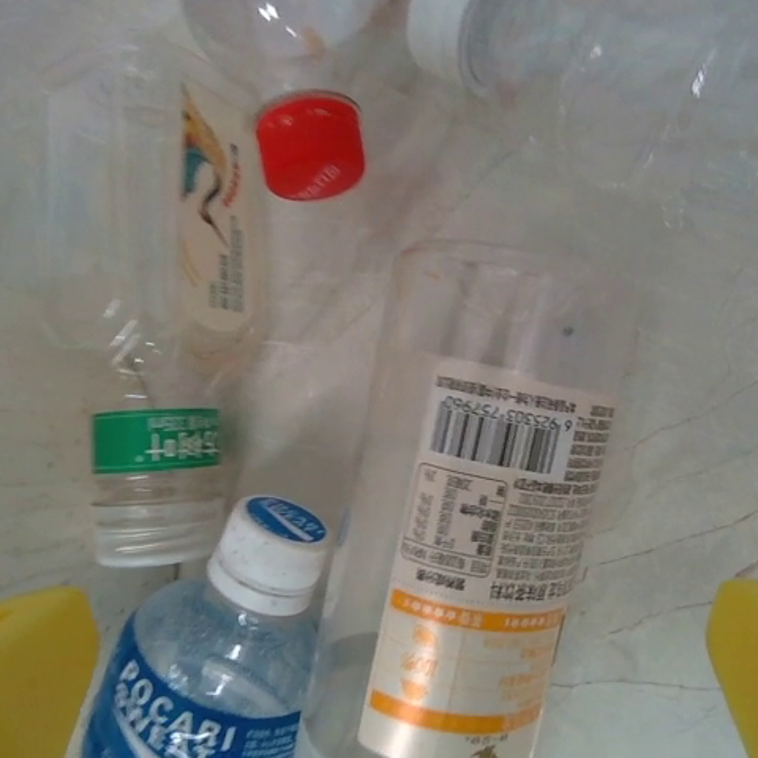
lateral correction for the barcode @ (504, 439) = right
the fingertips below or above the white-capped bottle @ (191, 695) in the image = above
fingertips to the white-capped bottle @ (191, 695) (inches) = 3.5
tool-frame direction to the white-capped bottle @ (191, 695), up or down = down
